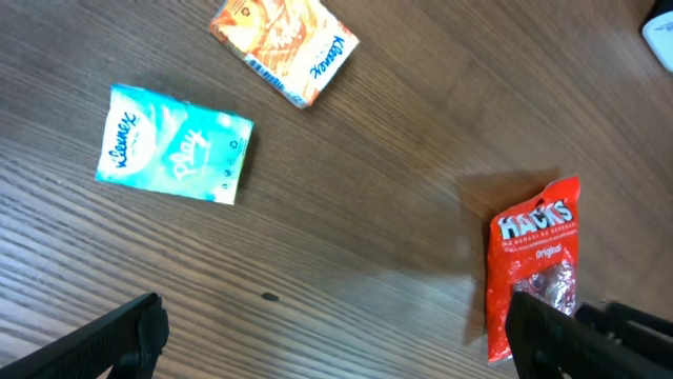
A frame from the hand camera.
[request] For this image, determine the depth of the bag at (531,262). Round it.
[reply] Depth: 31cm.
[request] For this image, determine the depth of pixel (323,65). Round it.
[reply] Depth: 20cm.
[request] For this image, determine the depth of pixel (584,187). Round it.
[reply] Depth: 35cm.
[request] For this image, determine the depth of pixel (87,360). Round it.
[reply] Depth: 7cm.
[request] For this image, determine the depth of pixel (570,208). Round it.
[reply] Depth: 31cm.
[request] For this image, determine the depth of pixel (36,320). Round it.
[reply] Depth: 20cm.
